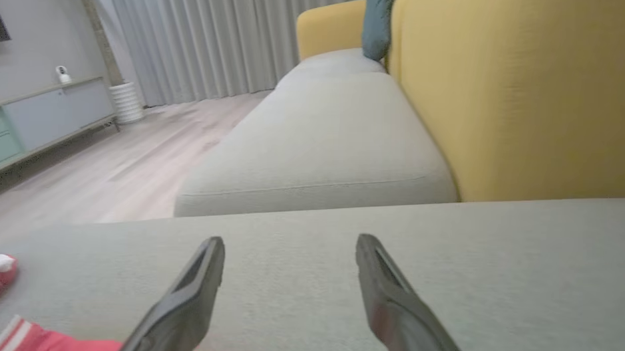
From the lens, the spot at (41, 191) is about 180 cm away.
The spot at (152, 343) lies at a distance from the spot at (34, 132) of about 282 cm.
Looking at the spot at (34, 132) and the spot at (409, 260), what sits nearer the lens is the spot at (409, 260).
The spot at (85, 269) appears at a camera distance of 36 cm.
From the camera's viewpoint, the farther of the spot at (355, 343) and the spot at (36, 182) is the spot at (36, 182).
